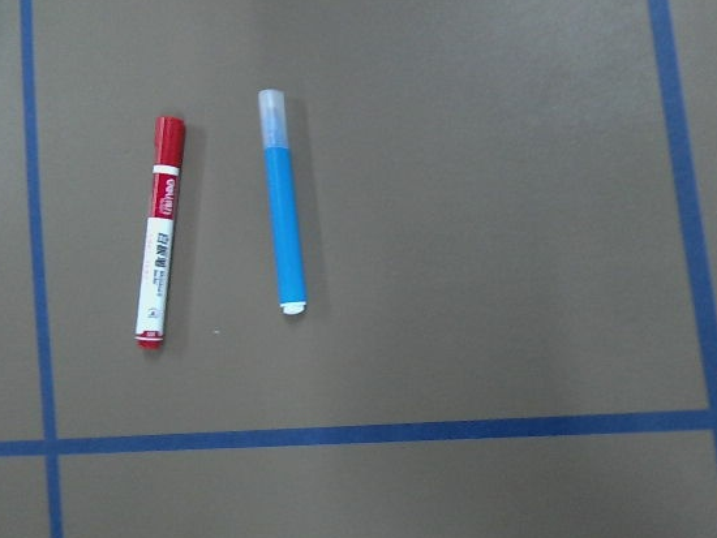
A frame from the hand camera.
| true distance pixel (x=361, y=282) to pixel (x=553, y=408) (mm) | 124 |
| pixel (x=361, y=282) camera depth (mm) | 347 |
| pixel (x=553, y=408) depth (mm) | 315 |
| farther from lens, pixel (x=81, y=293) or pixel (x=426, y=115) | pixel (x=81, y=293) |
| pixel (x=320, y=97) z distance from camera (mm) | 361 |
| camera depth of pixel (x=97, y=283) (mm) | 394 |
| range pixel (x=97, y=283) to pixel (x=205, y=474) (mm) | 142 |
